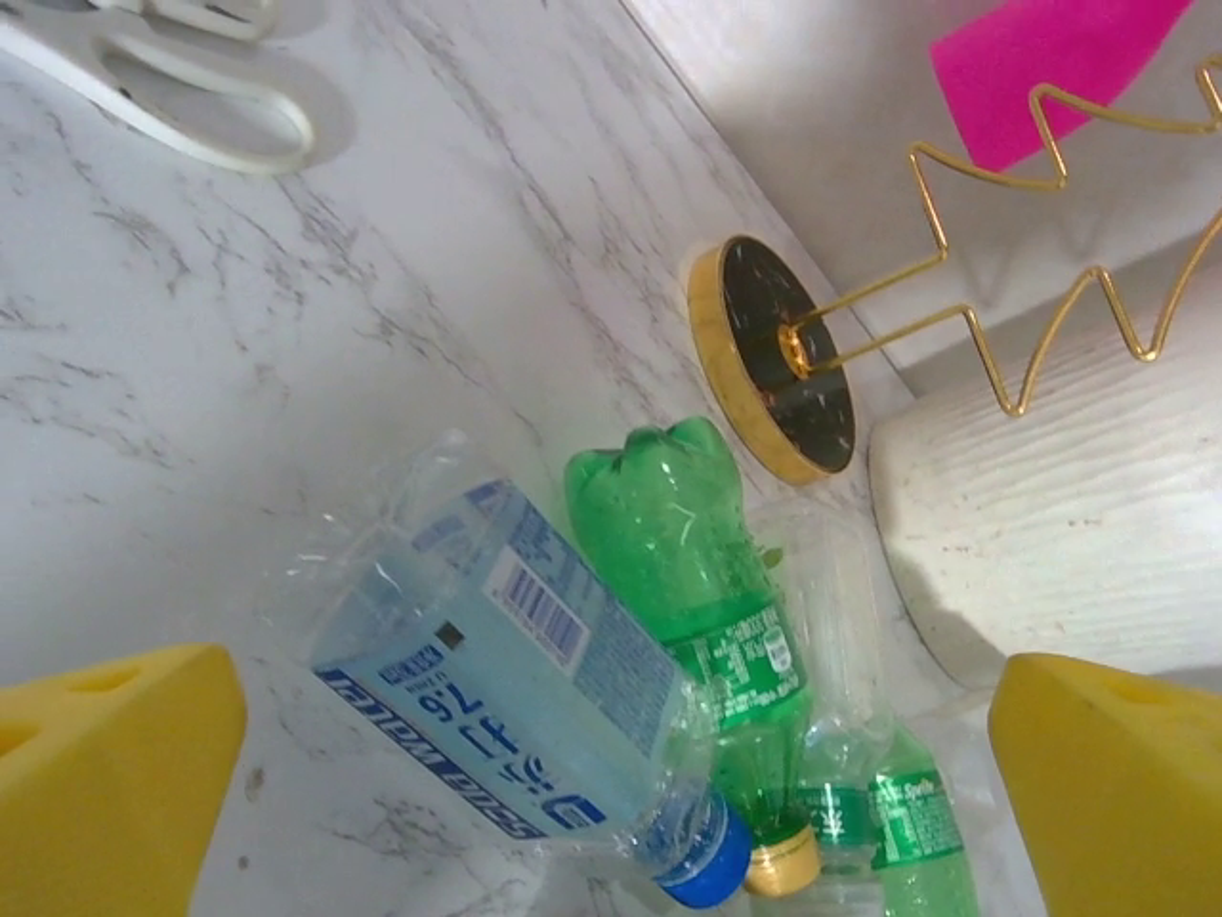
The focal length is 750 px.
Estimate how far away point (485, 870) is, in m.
0.206
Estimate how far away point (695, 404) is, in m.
0.382
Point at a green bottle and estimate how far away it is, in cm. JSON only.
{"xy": [655, 505], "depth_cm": 24.7}
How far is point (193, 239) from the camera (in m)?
0.203
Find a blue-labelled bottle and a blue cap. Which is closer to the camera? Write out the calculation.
Blue-labelled bottle: at (461, 625), depth ≈ 15.9 cm
Blue cap: at (711, 874), depth ≈ 21.7 cm
Depths: 15.9 < 21.7
Closer: blue-labelled bottle
